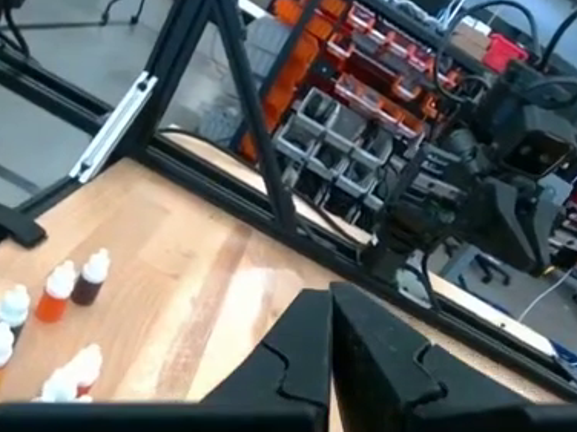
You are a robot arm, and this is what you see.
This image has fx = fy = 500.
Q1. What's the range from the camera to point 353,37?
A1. 205.4 cm

